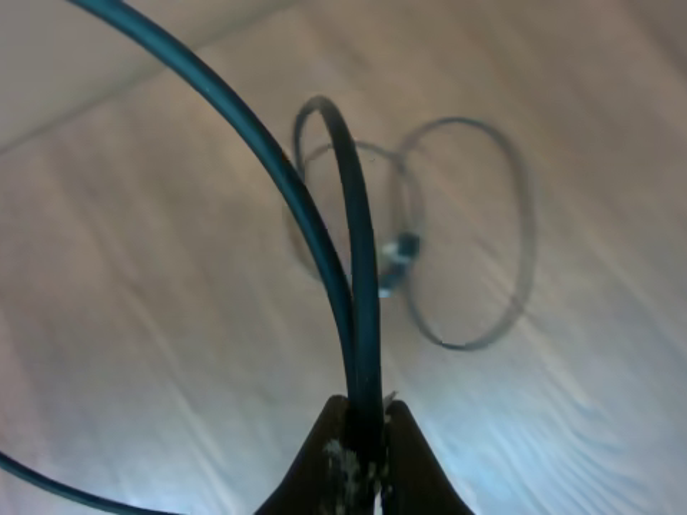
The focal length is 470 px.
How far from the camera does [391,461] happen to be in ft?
0.218

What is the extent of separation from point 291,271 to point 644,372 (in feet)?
1.033

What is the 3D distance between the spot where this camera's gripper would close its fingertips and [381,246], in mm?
325

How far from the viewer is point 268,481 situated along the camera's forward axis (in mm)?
380

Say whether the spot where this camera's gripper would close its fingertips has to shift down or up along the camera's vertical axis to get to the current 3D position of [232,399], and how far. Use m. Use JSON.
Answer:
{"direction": "down", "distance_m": 0.086}

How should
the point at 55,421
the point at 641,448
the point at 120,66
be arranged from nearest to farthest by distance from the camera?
the point at 641,448 < the point at 55,421 < the point at 120,66

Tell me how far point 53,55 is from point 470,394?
46.3cm

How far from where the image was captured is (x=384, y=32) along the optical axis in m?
0.465

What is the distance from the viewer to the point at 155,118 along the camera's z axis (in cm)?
46.3

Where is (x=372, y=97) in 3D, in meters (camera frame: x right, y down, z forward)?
(0.029, -0.154, 0.449)

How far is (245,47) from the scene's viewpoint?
473 millimetres

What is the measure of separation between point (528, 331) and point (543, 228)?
0.308 feet

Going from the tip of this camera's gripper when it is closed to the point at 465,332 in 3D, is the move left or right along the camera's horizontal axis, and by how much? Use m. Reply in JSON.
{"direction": "right", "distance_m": 0.100}

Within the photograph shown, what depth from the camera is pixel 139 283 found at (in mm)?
427

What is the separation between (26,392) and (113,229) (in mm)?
156

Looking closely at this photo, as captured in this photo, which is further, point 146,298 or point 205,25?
point 205,25

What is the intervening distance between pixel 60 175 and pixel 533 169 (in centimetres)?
44.5

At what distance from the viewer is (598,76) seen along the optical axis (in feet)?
1.428

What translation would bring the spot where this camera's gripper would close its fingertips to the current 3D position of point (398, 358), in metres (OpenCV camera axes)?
(0.042, 0.052, 0.298)

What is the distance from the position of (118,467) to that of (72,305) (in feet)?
0.477

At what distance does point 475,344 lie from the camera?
1.278 ft

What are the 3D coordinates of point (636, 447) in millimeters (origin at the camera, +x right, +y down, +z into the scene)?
(239, 155, 361)

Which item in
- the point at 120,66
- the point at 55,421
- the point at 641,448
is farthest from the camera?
the point at 120,66

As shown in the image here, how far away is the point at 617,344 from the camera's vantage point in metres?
0.379

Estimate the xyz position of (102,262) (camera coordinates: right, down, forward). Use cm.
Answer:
(-21.7, 0.5, 43.4)

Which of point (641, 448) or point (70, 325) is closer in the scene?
point (641, 448)

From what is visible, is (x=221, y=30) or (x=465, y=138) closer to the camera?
(x=465, y=138)
